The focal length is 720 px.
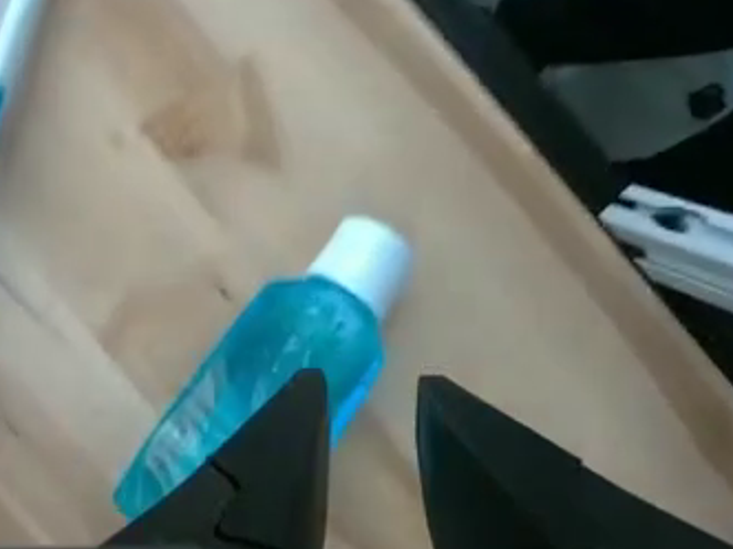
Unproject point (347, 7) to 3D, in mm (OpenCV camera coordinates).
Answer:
(-6, -82, 219)

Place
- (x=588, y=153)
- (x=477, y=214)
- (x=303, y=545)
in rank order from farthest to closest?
(x=588, y=153) → (x=477, y=214) → (x=303, y=545)

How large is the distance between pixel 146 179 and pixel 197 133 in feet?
0.06

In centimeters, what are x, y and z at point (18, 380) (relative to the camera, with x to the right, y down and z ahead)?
(-8.1, 2.5, 16.1)

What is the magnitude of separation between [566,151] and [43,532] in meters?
0.18

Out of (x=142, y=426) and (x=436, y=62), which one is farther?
(x=436, y=62)

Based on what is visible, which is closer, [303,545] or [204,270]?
[303,545]

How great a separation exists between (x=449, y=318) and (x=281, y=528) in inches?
5.72

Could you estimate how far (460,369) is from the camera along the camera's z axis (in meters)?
0.20

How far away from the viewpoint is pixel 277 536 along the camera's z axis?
0.06 m

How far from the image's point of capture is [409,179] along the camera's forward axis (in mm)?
211

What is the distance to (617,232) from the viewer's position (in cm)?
23.0

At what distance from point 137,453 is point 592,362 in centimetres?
13.2

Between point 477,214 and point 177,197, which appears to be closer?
point 177,197

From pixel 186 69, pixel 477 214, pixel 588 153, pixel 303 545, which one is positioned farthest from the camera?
pixel 588 153

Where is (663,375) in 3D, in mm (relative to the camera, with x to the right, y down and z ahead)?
(89, 31, 224)

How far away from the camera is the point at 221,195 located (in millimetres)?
190

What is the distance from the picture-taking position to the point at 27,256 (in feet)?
0.55

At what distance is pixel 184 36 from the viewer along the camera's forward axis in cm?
19.8

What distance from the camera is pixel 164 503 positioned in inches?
2.57

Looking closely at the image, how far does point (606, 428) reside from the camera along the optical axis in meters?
0.21

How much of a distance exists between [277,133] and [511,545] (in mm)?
151
